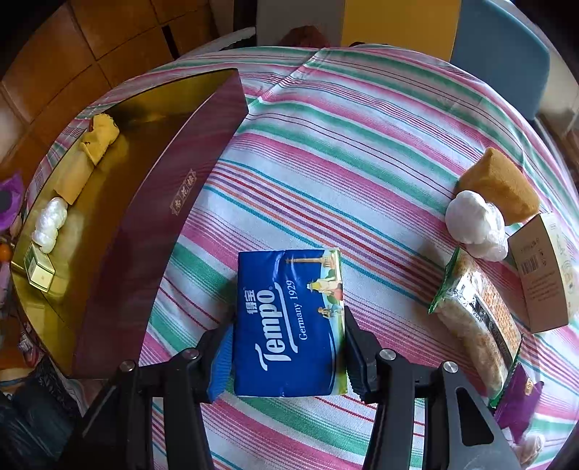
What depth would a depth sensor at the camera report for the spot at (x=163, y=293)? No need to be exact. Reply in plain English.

The spot at (x=163, y=293) has a depth from the camera of 13 centimetres.

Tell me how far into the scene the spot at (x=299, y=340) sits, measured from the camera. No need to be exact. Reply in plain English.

The spot at (x=299, y=340) sits 9 centimetres from the camera.

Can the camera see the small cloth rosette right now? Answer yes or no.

no

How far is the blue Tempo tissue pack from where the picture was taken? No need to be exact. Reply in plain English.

The blue Tempo tissue pack appears at a camera distance of 10 centimetres.

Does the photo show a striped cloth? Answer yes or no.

yes

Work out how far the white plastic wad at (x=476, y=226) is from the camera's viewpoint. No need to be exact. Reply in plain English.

Seen from the camera, the white plastic wad at (x=476, y=226) lies at a depth of 10 centimetres.

